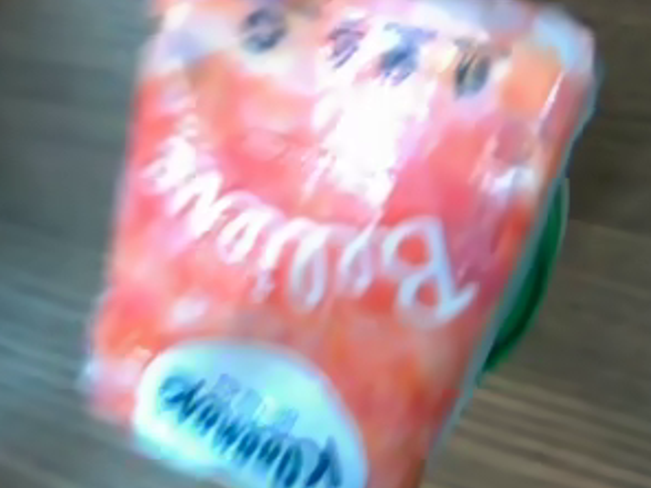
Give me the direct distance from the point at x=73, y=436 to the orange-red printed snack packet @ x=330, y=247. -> about 20.6 cm
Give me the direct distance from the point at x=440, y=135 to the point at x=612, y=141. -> about 11.5 cm
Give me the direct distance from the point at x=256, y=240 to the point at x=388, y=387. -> about 2.5 cm
